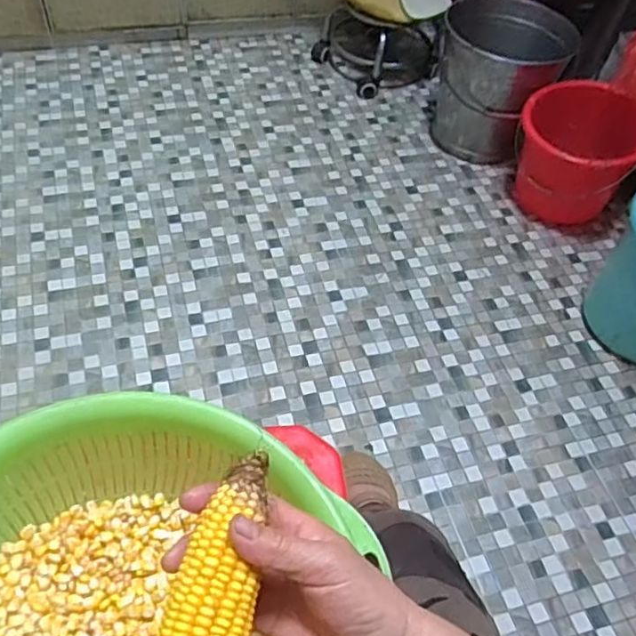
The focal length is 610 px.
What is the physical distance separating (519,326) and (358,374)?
1.242 ft

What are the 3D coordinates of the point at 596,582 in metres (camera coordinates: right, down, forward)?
(0.451, 0.429, 0.990)

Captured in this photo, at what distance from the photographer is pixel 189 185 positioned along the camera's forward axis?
148.5 cm

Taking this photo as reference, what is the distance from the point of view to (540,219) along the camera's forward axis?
1.530m

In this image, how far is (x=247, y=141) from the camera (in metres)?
1.606

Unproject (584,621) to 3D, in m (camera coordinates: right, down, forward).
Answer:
(0.415, 0.473, 0.948)

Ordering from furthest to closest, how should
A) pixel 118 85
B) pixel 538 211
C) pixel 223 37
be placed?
pixel 223 37 → pixel 118 85 → pixel 538 211

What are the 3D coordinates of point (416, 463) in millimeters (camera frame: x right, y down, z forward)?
(175, 259, 1083)

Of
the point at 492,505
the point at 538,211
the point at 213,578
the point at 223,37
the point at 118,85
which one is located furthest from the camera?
the point at 223,37

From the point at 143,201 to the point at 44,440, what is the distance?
107.0 centimetres

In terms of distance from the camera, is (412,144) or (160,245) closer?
(160,245)

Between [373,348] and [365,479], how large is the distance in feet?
1.015

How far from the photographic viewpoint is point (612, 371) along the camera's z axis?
1252 mm

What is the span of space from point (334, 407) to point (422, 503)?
0.764 ft

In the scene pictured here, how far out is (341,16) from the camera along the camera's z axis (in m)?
1.857

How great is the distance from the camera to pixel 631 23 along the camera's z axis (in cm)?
159.1

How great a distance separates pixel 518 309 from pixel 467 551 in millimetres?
558

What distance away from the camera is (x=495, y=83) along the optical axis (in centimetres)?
149.8

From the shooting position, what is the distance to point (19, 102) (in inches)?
62.89

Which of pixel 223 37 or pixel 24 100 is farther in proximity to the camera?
pixel 223 37

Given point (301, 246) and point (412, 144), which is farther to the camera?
point (412, 144)

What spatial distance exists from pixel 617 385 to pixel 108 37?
1.656m

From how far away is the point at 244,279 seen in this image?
1313 millimetres
